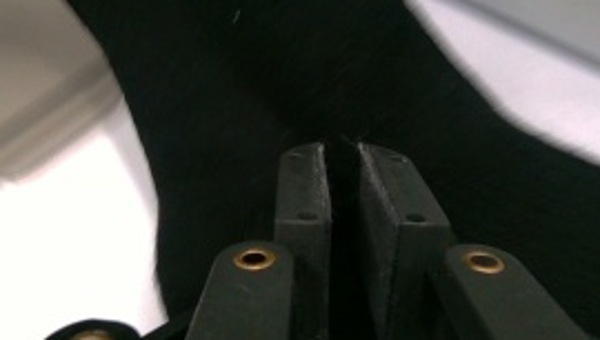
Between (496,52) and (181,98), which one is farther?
(496,52)

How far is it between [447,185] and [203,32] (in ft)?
0.227

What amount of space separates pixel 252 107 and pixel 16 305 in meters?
0.078

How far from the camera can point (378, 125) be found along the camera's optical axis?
0.357 feet

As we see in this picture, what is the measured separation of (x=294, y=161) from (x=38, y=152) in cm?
9.5

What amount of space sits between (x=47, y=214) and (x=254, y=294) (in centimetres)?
9.9

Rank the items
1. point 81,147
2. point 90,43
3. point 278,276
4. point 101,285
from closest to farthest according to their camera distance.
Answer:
point 278,276 → point 101,285 → point 81,147 → point 90,43

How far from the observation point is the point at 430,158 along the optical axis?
106 millimetres

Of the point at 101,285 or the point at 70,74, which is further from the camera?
the point at 70,74

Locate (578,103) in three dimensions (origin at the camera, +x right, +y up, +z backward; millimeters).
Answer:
(79, 19, -136)

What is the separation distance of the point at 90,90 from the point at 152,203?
51mm

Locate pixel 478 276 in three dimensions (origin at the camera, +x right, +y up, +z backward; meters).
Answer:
(0.023, -0.014, -0.062)

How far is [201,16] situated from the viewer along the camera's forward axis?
0.394 ft

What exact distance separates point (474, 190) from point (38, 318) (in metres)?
0.108

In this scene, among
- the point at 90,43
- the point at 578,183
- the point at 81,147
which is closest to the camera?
the point at 578,183

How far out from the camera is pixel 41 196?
138mm

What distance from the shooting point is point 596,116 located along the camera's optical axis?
13.3 centimetres

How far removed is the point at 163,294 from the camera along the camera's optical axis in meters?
0.104

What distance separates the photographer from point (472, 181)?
10.3cm

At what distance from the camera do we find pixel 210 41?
0.119 meters

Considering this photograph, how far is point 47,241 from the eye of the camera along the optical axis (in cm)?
13.0

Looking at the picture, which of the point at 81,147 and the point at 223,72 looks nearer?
the point at 223,72

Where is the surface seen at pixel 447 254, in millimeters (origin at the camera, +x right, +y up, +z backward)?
(21, -12, -68)
